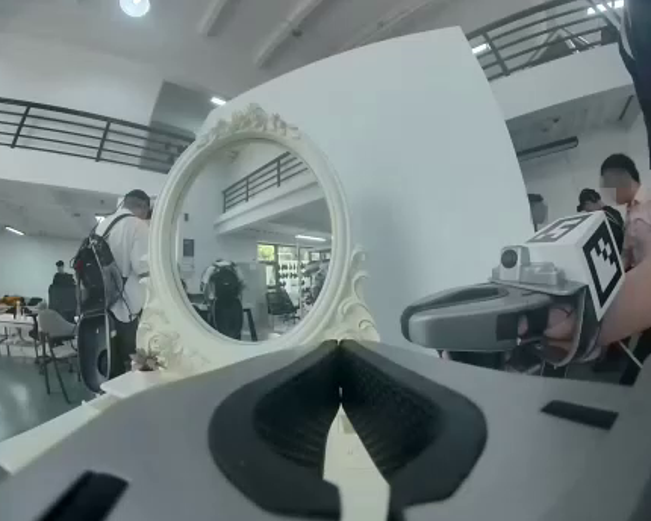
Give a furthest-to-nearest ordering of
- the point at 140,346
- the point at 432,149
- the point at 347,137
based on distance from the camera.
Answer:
the point at 347,137 > the point at 432,149 > the point at 140,346

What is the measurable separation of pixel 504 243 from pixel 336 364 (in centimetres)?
69.1

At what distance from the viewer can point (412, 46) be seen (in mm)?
749

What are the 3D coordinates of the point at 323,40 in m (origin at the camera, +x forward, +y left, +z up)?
(3.759, 0.085, 4.904)

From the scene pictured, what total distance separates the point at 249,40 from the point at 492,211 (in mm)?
6410

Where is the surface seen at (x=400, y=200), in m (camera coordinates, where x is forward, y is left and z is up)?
(0.775, -0.270, 0.212)

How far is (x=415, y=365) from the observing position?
3.22 inches

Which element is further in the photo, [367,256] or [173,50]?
[173,50]

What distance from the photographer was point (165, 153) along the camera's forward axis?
334.2 centimetres

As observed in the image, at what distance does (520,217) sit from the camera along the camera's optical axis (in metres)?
0.529

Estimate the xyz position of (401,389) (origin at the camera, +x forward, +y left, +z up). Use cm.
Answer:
(6.9, -2.5, -4.3)

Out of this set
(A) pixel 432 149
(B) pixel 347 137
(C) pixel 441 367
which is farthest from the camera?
(B) pixel 347 137

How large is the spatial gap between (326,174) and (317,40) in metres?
5.647

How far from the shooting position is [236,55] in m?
3.817

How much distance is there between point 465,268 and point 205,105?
17.575ft

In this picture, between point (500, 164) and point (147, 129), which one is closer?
point (500, 164)

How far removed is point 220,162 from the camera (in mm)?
642

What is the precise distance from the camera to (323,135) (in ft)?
3.507

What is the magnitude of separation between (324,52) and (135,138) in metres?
4.345

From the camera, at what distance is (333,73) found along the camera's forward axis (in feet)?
3.571

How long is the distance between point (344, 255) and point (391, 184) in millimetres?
407

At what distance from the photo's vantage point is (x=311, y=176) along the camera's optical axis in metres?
0.638

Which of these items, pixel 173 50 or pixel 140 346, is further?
pixel 173 50
